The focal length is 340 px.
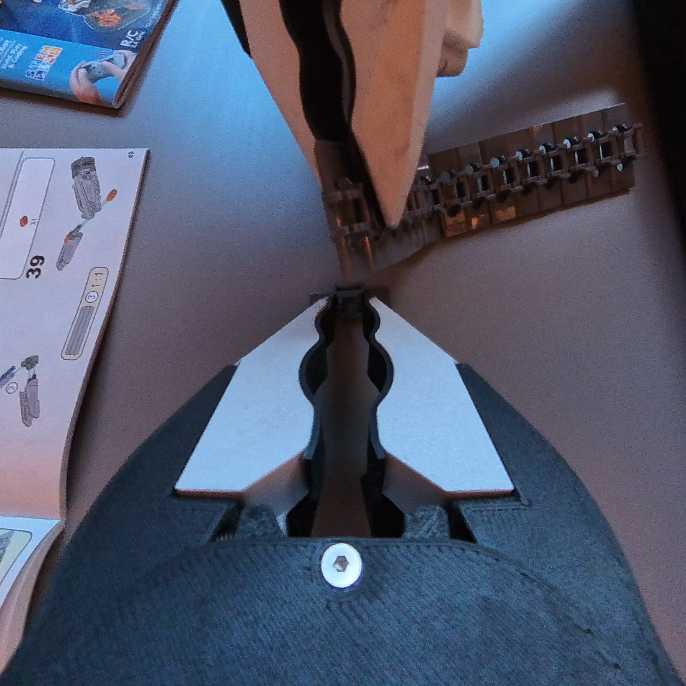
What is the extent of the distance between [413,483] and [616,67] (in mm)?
245

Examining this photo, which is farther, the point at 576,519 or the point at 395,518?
the point at 395,518

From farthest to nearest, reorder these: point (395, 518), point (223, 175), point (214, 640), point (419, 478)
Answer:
point (223, 175)
point (395, 518)
point (419, 478)
point (214, 640)

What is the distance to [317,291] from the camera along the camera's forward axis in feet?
0.526

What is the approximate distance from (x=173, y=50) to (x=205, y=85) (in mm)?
35

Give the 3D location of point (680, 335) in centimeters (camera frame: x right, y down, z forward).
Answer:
(14.8, -0.4, 14.3)

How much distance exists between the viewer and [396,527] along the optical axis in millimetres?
137

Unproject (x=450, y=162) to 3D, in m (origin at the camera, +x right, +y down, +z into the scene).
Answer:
(0.051, -0.085, 0.153)

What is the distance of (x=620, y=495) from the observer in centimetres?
13.3

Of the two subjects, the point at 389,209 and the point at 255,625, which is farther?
the point at 389,209

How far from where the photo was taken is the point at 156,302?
16.5cm

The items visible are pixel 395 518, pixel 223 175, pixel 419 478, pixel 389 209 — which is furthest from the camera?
pixel 223 175

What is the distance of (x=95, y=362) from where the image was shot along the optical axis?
16.1cm

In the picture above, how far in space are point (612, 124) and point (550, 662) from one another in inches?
8.25

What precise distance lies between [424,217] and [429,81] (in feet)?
0.215

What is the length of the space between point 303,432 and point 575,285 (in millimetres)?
146

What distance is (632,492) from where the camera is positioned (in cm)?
13.3

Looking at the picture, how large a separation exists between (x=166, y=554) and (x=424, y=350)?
0.249 feet

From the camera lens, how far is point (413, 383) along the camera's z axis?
8.9 cm

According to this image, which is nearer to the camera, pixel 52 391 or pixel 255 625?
pixel 255 625

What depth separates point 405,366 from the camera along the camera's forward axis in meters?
0.095

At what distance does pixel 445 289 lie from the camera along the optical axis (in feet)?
0.511

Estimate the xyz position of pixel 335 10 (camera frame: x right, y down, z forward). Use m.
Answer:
(-0.002, -0.081, 0.079)
